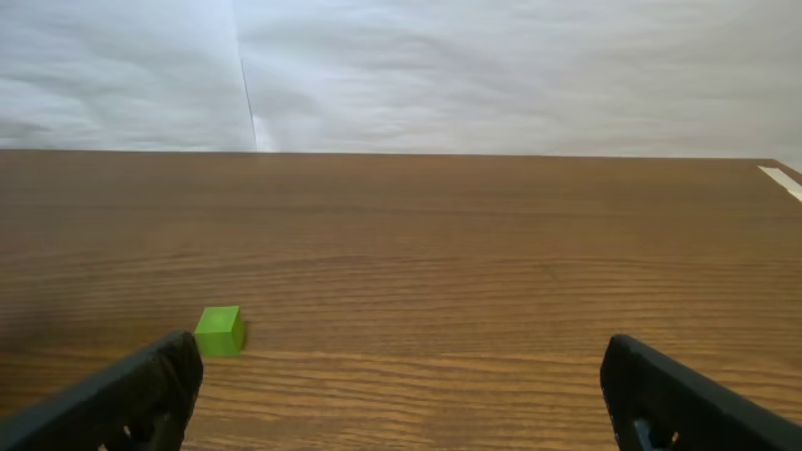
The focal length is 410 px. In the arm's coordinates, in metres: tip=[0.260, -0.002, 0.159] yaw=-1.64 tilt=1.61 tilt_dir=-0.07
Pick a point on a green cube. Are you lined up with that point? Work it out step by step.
Green cube: pixel (219, 331)
Going straight down, the gripper lands: below the picture
Error right in the picture ≈ -0.141 m
Error up in the picture ≈ 0.134 m
Picture right, in the arm's axes = (cos(yaw), sin(yaw)) = (cos(-1.64), sin(-1.64)) = (-0.069, -0.998)
Picture up, in the arm's axes = (-sin(yaw), cos(yaw)) = (0.998, -0.069)
Move = error right × picture right + error up × picture up = -0.141 × (-0.069, -0.998) + 0.134 × (0.998, -0.069) = (0.143, 0.131) m
Goal = tip + move = (0.260, -0.002) + (0.143, 0.131) = (0.403, 0.129) m
Distance to move = √(0.143² + 0.131²) = 0.194 m
Lined up (within 0.02 m)? 0.194 ≥ 0.02, so no
